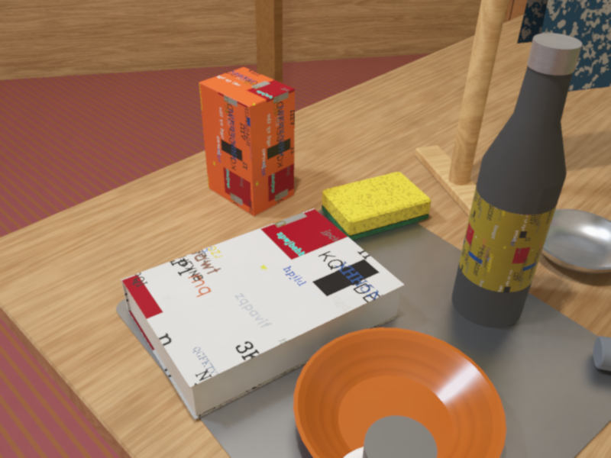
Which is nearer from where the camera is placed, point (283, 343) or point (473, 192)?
point (283, 343)

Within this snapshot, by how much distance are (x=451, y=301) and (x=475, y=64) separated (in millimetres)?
232

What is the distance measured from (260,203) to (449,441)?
31.0cm

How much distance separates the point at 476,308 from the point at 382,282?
0.08 meters

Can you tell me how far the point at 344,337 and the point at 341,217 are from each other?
16.5 cm

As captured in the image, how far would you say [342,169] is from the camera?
70.7 centimetres

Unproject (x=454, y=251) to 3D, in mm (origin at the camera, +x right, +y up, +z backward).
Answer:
(143, -22, -583)

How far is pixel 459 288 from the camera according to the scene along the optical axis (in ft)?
1.66

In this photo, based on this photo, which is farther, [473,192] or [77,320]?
[473,192]

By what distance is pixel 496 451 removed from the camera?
38.3cm

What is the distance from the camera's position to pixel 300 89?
2808mm

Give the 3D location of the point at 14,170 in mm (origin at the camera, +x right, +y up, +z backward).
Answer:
(-1053, 212, -2188)

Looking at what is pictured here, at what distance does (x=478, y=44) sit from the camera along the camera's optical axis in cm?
57.2

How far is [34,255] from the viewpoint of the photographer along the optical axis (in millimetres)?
570

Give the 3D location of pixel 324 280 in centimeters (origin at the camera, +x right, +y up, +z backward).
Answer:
(1.6, -4.2, -49.2)

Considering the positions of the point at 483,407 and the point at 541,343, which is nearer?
the point at 483,407

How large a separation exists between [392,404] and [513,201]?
0.17 metres

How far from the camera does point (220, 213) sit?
2.068 feet

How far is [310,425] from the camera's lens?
0.40 m

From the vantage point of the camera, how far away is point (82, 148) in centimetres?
232.7

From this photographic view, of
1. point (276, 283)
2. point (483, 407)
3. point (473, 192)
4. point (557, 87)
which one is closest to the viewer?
point (557, 87)

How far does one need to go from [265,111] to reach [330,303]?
0.20m

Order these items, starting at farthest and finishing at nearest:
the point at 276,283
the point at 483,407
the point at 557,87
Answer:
the point at 276,283, the point at 483,407, the point at 557,87
